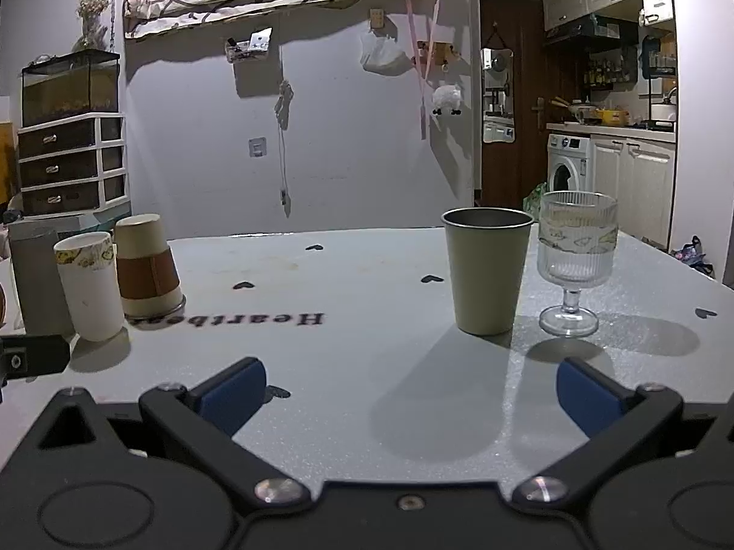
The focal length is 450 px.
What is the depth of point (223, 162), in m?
1.31
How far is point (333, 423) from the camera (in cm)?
28.5
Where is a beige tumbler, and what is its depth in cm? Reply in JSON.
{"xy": [487, 268], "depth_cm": 38.3}
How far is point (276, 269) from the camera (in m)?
0.60
